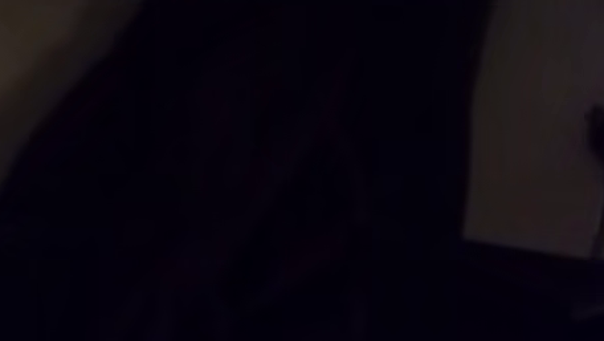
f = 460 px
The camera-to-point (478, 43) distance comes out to 27.4 cm.
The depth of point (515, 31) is 32.9 cm.
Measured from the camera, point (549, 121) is 32.6 cm away.
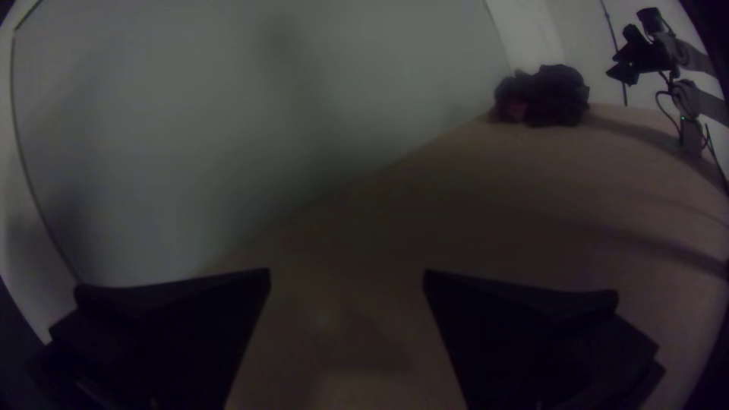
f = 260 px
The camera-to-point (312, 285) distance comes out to 28.8 cm.
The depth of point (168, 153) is 53.2 cm.
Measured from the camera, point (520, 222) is 23.7 cm away.
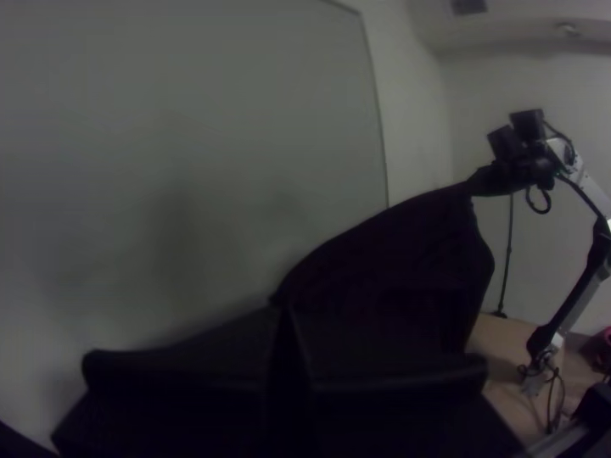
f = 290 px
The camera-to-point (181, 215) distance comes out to 70.6 cm.
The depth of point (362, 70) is 109.9 cm.
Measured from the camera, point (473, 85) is 151.6 cm away.
